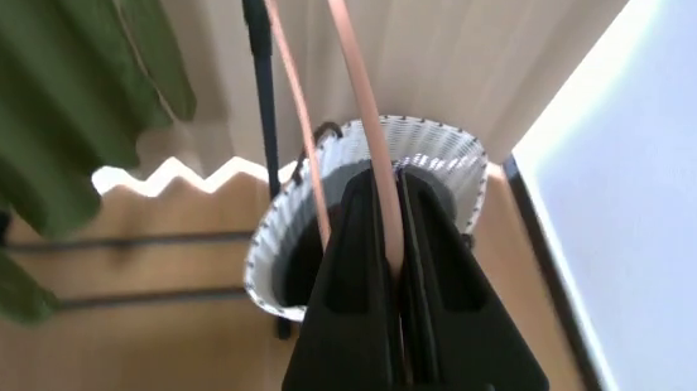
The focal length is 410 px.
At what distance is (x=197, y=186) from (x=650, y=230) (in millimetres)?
1097

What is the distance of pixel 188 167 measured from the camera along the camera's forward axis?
3.763 ft

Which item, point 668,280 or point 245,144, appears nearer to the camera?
point 668,280

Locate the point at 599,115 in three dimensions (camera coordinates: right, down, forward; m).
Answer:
(0.588, -0.188, 0.947)

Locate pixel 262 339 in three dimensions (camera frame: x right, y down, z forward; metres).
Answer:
(-0.212, 0.355, 0.999)

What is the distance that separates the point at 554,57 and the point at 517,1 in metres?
0.210

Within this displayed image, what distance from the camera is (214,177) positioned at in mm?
1152

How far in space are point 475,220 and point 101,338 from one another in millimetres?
877

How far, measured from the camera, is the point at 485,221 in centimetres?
123.0

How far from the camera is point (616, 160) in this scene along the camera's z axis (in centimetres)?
90.9

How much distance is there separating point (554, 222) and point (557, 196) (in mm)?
77

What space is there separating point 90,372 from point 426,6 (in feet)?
3.546

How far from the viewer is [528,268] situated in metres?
1.186

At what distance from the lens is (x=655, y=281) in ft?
2.743

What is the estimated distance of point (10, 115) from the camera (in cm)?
49.9

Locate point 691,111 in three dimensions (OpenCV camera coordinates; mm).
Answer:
(630, -155, 735)

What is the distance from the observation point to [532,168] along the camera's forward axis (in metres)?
1.221

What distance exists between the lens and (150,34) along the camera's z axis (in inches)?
21.86

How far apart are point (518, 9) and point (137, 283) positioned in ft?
3.524
